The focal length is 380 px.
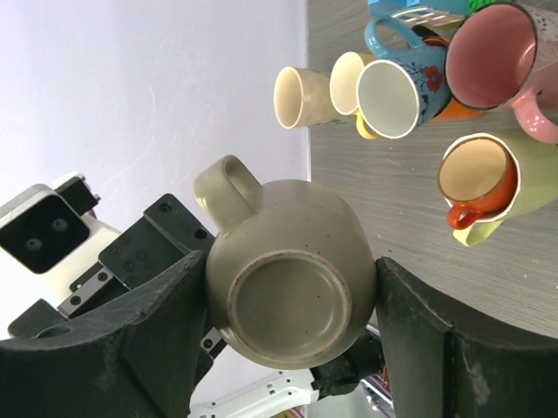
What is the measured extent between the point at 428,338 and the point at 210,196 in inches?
2.98

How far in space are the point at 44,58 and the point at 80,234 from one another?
543mm

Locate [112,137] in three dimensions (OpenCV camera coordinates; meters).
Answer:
(-0.304, -0.132, 0.709)

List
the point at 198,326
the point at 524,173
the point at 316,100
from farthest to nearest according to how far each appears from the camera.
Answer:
the point at 316,100 → the point at 524,173 → the point at 198,326

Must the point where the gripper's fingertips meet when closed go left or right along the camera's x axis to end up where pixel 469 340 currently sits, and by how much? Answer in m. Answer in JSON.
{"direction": "right", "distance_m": 0.027}

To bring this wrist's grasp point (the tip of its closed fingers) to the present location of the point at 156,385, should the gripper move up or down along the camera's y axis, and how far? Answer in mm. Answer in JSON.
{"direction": "down", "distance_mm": 21}

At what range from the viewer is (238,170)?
0.130m

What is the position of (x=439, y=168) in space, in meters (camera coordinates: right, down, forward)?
(0.155, -0.039, 0.354)

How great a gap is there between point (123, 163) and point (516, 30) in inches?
25.56

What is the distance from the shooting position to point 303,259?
11.5cm

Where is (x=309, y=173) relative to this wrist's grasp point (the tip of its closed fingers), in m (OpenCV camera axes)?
(0.061, -0.097, 0.674)

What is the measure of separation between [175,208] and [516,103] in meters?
0.278

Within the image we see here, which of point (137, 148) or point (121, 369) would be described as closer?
point (121, 369)

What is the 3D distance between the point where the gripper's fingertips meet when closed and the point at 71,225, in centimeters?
16.8

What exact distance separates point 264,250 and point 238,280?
0.47 inches

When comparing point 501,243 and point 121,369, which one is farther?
point 501,243

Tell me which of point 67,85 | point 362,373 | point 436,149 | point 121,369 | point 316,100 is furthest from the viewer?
point 67,85

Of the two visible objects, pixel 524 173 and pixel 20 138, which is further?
pixel 20 138

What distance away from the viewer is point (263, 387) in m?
0.580

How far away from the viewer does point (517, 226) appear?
41.4 cm

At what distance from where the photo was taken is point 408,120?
38.4cm

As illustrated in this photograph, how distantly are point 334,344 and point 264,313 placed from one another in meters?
0.024

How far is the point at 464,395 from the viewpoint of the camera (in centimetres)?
6.4

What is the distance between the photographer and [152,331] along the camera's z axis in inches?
3.37

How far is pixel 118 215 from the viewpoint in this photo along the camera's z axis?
734 millimetres

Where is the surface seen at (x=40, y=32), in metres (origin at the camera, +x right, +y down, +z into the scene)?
(-0.389, -0.289, 0.637)

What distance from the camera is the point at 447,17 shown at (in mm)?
408
